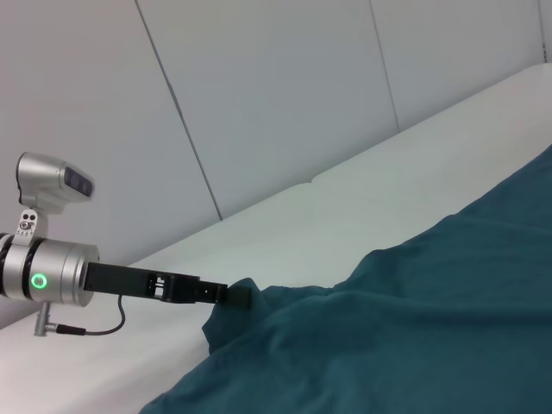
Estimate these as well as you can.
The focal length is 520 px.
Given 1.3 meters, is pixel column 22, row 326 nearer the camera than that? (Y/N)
Y
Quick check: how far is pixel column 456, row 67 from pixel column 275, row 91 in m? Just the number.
0.387
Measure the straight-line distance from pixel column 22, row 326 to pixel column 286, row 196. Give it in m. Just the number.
0.432
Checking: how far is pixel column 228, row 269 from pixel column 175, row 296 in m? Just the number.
0.227
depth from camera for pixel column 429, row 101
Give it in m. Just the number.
1.012
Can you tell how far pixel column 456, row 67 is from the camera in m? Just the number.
1.018
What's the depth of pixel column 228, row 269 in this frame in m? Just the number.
0.682
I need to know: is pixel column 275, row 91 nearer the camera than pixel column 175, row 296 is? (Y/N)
N
